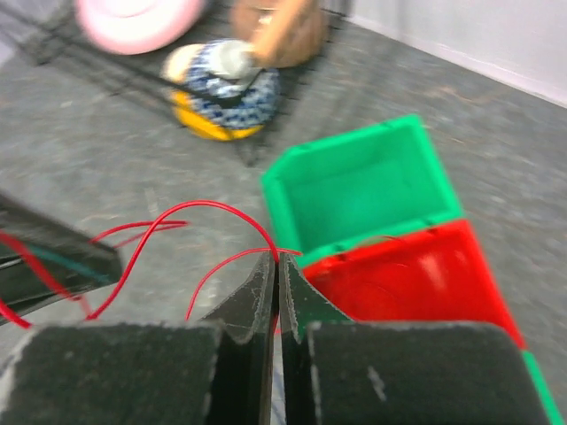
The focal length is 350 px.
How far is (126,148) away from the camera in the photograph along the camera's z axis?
0.472 metres

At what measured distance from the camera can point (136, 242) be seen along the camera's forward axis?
0.426m

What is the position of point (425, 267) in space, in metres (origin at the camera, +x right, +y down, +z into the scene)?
(0.160, 0.061, 0.385)

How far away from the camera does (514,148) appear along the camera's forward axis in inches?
16.80

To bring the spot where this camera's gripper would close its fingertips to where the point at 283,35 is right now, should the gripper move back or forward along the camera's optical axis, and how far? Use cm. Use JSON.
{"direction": "forward", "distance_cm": 11.9}

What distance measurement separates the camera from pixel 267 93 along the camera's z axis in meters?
0.404

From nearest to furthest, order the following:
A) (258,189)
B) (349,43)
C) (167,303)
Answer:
(167,303)
(258,189)
(349,43)

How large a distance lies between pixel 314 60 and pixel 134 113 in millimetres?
268

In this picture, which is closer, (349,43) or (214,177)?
(214,177)

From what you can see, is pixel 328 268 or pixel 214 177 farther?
pixel 214 177

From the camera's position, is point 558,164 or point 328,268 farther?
point 558,164

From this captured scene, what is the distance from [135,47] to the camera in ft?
1.577

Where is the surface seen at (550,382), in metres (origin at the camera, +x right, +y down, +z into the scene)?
(0.269, 0.170, 0.343)

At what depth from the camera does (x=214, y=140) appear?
1.525 feet

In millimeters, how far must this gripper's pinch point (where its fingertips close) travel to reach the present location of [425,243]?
234

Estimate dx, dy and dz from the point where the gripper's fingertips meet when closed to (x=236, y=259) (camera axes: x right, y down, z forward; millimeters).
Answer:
(-52, 34, 260)

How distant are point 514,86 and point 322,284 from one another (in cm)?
37.2

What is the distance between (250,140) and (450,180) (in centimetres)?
25.6

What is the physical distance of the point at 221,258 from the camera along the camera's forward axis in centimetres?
41.2

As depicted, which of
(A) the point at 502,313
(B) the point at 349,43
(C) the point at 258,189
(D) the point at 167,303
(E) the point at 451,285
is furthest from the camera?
(B) the point at 349,43

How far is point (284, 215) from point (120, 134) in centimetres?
27.4

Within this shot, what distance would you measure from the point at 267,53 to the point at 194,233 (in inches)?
9.44

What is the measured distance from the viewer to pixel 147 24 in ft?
1.548

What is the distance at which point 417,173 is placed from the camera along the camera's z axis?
378mm

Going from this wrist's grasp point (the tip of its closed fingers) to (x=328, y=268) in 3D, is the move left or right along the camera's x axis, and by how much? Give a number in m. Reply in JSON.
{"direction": "right", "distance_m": 0.045}

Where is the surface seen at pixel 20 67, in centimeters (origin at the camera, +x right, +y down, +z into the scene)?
(-40.8, -22.8, 53.6)

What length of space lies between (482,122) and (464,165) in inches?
2.67
